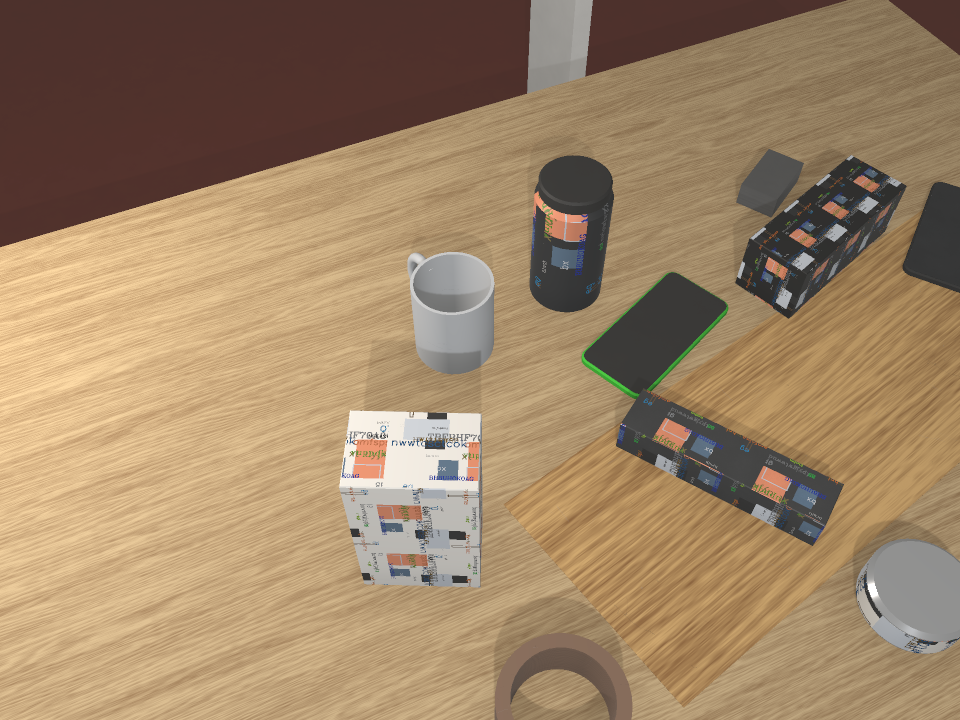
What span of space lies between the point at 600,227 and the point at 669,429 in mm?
194

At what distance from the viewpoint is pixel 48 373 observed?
34.99 inches

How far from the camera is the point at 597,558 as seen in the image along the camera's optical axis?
30.26 inches

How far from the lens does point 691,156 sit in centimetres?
107.4

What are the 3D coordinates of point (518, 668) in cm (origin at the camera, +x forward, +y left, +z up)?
(66.6, -2.8, -22.4)

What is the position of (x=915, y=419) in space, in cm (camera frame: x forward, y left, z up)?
(85.0, -40.4, -5.5)

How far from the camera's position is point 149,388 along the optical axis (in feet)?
2.88

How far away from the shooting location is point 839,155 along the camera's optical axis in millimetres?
1073

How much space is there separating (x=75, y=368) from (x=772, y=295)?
2.270 ft

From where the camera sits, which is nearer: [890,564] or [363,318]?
[890,564]

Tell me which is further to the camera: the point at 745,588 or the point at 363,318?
the point at 363,318

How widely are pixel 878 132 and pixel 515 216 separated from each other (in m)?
0.46

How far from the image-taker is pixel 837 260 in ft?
3.02

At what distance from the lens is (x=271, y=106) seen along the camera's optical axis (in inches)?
98.18

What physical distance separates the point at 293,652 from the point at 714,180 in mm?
684

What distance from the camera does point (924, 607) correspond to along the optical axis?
70.5 centimetres

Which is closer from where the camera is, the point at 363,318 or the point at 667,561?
the point at 667,561
